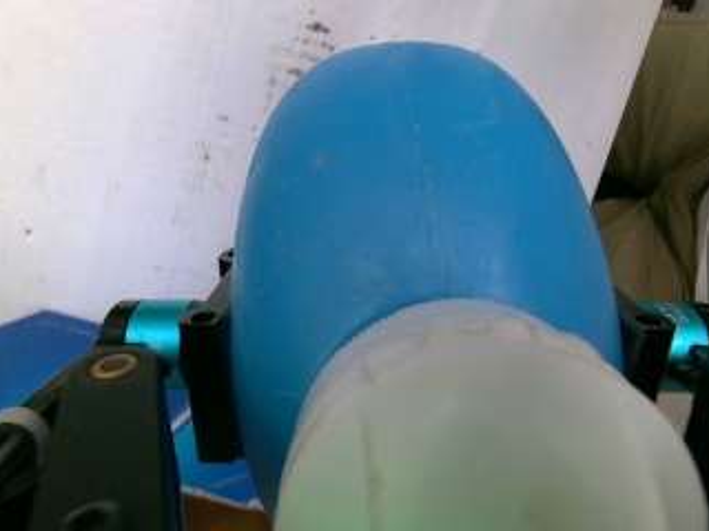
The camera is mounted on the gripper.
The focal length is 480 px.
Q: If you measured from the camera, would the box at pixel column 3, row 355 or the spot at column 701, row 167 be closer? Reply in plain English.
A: Of the box at pixel column 3, row 355 and the spot at column 701, row 167, the lower depth value goes to the box at pixel column 3, row 355.
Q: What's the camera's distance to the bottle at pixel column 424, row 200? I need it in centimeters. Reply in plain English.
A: Looking through the camera, the bottle at pixel column 424, row 200 is about 8.6 centimetres away.
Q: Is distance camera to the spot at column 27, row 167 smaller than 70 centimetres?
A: yes
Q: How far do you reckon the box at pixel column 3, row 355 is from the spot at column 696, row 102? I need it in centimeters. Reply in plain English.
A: Between the box at pixel column 3, row 355 and the spot at column 696, row 102, the distance is 62.7 centimetres.
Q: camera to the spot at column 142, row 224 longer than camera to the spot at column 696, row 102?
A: no
